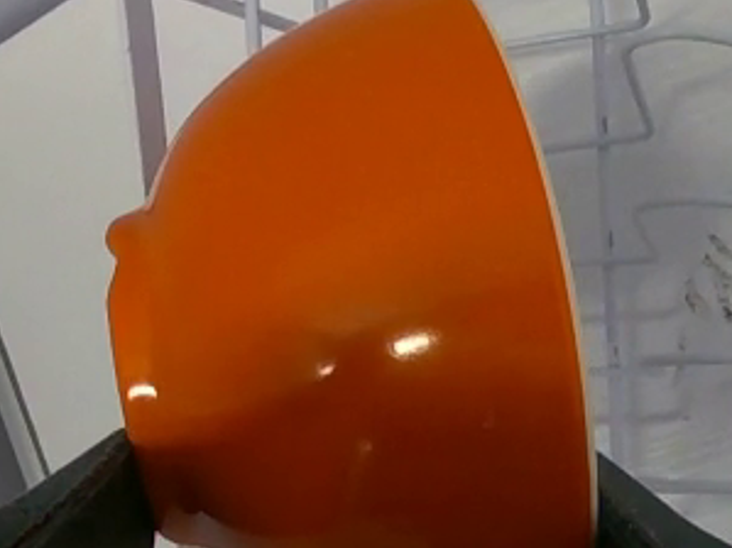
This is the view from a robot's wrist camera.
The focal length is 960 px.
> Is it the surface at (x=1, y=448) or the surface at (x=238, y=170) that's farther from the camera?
the surface at (x=1, y=448)
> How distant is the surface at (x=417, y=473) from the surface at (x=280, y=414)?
18 millimetres
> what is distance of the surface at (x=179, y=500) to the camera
126 millimetres
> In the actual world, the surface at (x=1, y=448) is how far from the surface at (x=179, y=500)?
298 millimetres
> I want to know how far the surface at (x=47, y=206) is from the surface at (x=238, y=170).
250 millimetres
